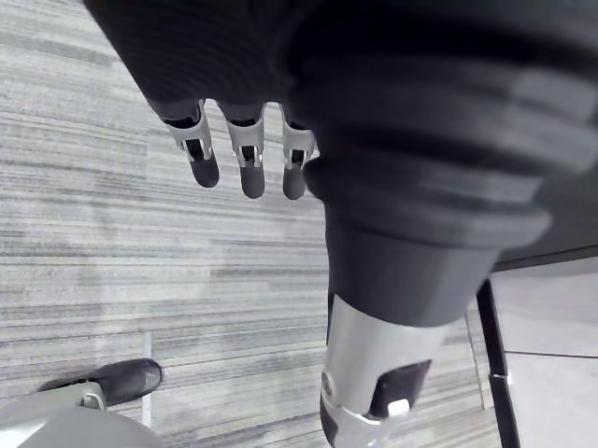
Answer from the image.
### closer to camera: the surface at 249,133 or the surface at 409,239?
The surface at 409,239

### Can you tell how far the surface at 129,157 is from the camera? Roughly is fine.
595 mm

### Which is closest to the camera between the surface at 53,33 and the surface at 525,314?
The surface at 53,33

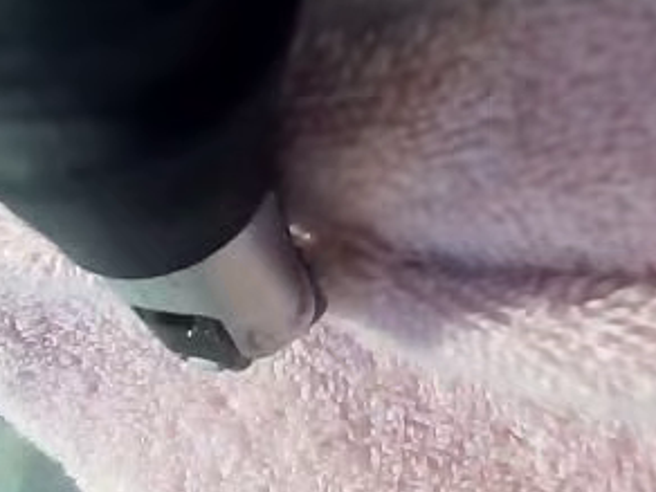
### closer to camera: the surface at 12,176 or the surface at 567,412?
The surface at 12,176

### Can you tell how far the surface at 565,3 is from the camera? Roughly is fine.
83 mm

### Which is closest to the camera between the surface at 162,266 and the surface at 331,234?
The surface at 162,266

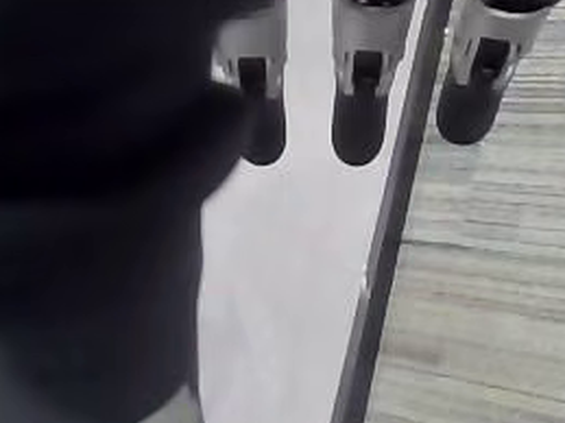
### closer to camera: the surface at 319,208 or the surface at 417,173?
The surface at 319,208

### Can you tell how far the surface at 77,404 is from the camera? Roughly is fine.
55 mm

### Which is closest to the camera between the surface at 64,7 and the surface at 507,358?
The surface at 64,7

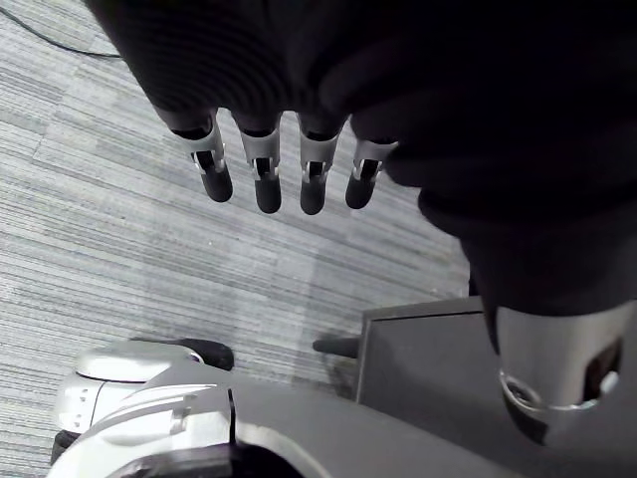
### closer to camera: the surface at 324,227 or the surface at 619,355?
The surface at 619,355

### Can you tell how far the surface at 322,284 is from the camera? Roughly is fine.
679 mm

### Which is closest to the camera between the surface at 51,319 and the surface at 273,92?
The surface at 273,92

